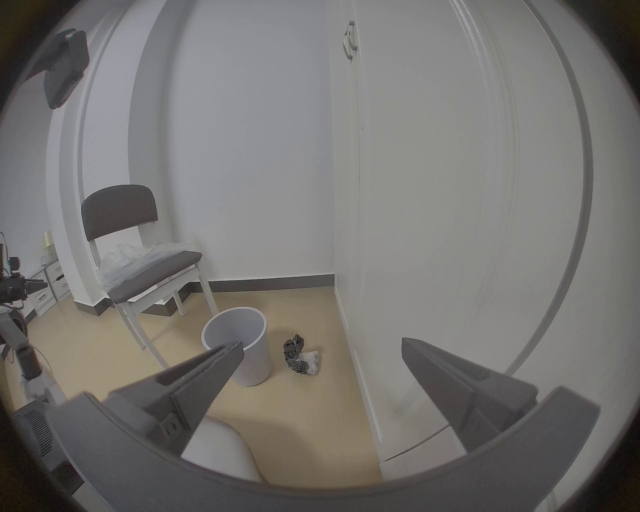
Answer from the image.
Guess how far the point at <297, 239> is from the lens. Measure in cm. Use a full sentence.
Looking through the camera, the point at <297, 239> is about 104.2 cm away.
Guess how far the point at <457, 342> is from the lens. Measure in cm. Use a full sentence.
Looking through the camera, the point at <457, 342> is about 13.2 cm away.
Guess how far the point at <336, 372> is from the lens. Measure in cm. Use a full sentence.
Looking through the camera, the point at <336, 372> is about 59.6 cm away.
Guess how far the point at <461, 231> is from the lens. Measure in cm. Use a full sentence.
Looking through the camera, the point at <461, 231> is about 12.9 cm away.
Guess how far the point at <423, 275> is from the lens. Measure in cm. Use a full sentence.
Looking through the camera, the point at <423, 275> is about 19.3 cm away.
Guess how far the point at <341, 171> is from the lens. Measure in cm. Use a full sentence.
Looking through the camera, the point at <341, 171> is about 57.2 cm away.
